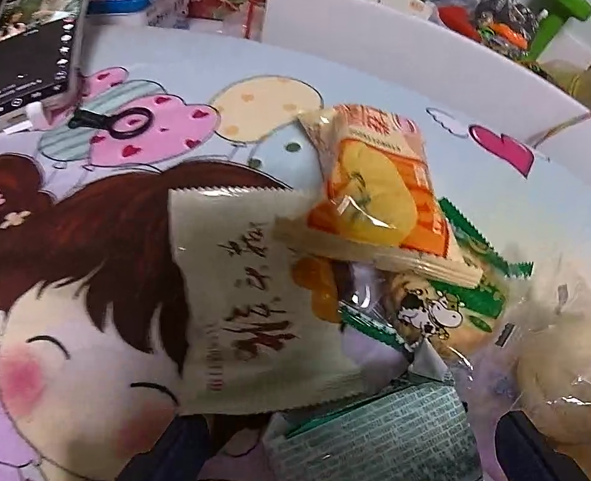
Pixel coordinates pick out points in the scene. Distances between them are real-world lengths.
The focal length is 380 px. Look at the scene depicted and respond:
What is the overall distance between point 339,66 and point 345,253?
17.8cm

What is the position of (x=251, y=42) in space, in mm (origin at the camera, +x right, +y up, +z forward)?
(-35, 143, 247)

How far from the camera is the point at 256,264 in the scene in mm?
132

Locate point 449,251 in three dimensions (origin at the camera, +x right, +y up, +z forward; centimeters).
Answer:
(5.0, -0.3, 11.8)

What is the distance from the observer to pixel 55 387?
0.107m

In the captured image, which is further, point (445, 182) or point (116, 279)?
point (445, 182)

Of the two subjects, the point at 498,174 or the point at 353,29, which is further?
the point at 353,29

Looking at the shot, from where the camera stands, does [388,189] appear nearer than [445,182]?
Yes

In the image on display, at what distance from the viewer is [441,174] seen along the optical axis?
19.5 cm

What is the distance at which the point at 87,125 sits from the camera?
18.0 cm

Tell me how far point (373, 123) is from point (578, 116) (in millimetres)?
226

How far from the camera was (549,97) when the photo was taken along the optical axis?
239 mm

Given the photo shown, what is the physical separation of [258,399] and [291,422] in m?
0.013

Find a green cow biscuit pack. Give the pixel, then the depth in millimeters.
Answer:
[438,312], 130 millimeters

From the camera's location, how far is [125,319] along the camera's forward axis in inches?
4.94

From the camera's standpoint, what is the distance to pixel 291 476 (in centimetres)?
9.1

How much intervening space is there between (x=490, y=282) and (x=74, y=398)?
16.2 centimetres

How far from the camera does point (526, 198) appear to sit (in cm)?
20.1

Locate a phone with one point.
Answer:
(31, 47)
